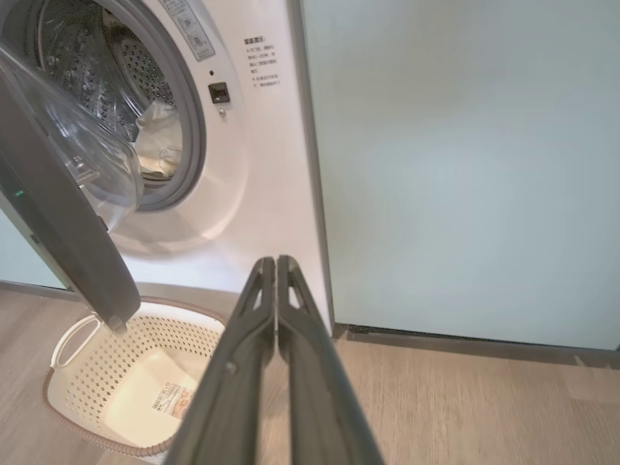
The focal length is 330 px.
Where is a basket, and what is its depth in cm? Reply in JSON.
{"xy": [118, 389], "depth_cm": 60.7}
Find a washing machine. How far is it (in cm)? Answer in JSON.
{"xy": [174, 51], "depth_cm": 35.1}
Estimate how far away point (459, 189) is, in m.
0.350
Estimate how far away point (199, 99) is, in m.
0.381
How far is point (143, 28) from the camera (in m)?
0.340
